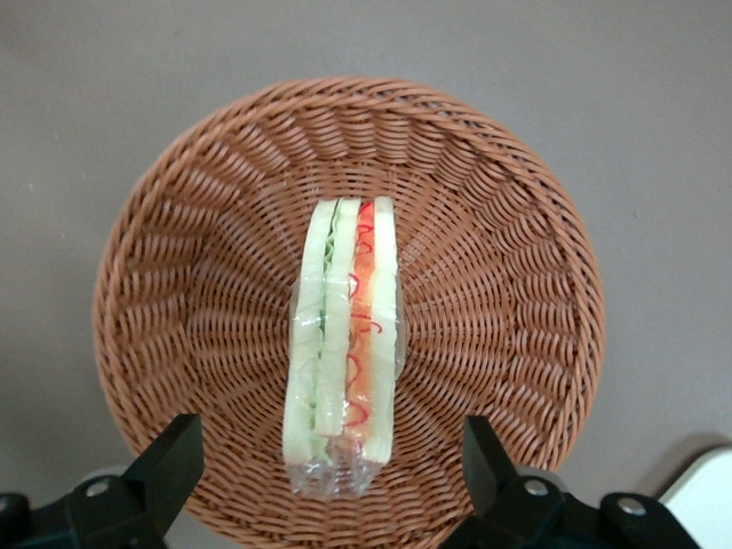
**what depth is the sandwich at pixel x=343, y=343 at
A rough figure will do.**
21 centimetres

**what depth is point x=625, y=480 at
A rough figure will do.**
33 centimetres

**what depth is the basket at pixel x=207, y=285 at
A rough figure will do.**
29 centimetres

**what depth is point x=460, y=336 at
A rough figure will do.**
29 centimetres

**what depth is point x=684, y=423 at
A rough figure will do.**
32 centimetres

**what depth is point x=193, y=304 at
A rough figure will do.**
29 centimetres

